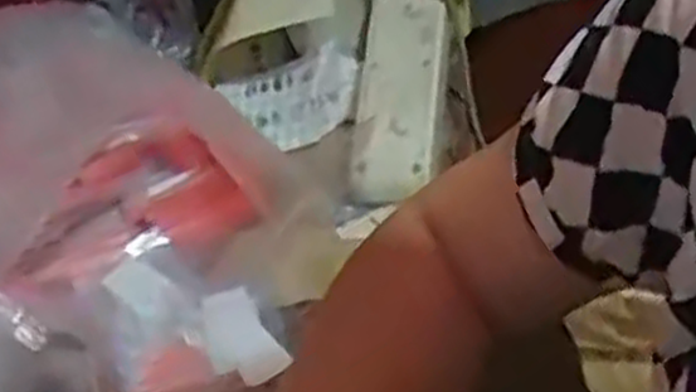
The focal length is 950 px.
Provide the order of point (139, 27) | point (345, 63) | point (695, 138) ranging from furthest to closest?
1. point (139, 27)
2. point (345, 63)
3. point (695, 138)

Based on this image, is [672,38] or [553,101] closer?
[672,38]

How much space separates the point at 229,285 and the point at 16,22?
0.312m

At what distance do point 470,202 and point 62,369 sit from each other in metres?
0.298

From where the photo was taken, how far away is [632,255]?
1.190 feet

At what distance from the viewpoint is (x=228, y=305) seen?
24.71 inches

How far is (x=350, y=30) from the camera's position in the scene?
29.96 inches

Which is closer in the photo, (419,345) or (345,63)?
(419,345)

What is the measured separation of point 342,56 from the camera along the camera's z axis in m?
0.755

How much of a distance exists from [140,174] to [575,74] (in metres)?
0.416

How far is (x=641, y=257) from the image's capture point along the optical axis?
363 mm

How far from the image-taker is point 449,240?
415 mm

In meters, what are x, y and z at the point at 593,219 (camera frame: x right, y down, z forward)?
(0.092, 0.009, 0.355)

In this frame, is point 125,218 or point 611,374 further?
point 611,374

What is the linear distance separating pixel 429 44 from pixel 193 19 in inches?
9.34

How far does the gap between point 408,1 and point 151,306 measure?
0.317m

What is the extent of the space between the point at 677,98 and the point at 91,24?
60.0cm

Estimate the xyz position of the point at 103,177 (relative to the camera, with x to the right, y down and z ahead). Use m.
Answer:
(-0.177, -0.014, 0.692)

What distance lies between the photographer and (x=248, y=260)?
66.6cm

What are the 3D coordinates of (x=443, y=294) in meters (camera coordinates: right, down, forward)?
(0.041, 0.042, 0.404)

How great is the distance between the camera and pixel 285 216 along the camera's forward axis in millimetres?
669

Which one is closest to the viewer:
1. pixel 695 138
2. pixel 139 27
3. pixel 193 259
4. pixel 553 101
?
pixel 695 138

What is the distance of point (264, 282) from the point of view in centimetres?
64.7
